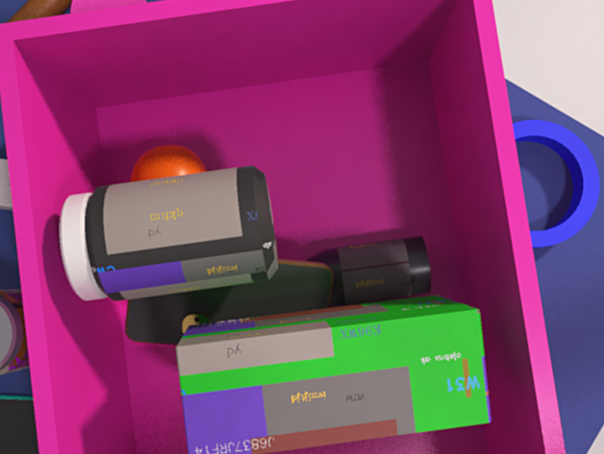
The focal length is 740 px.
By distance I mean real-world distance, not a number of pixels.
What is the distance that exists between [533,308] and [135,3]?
377 mm

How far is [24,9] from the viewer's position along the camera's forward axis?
23.66 inches

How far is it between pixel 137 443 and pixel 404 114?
342 mm

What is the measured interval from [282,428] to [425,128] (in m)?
0.29

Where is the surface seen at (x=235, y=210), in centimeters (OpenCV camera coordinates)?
(-3.9, -0.9, 43.1)

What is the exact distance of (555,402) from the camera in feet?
1.39

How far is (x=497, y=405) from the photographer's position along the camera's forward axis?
0.53 metres

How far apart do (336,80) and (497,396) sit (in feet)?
0.92

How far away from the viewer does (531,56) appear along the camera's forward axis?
1.27 meters

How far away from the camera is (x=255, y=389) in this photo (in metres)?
0.42

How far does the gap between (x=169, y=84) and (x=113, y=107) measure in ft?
0.21

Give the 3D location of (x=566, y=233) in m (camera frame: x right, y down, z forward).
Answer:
(0.206, 0.005, 0.576)

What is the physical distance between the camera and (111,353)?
1.839 feet

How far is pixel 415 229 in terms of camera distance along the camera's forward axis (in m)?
0.60

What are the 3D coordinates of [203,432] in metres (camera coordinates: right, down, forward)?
(-0.055, 0.115, 0.413)

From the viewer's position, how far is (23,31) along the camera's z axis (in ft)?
1.47

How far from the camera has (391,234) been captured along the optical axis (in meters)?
0.60
